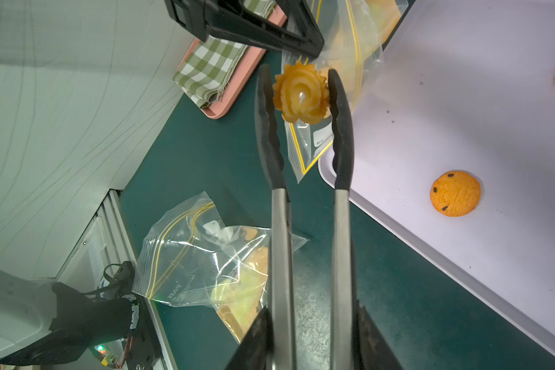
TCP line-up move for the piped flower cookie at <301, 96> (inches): left 0.2, then up 3.1
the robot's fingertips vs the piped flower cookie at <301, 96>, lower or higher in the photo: lower
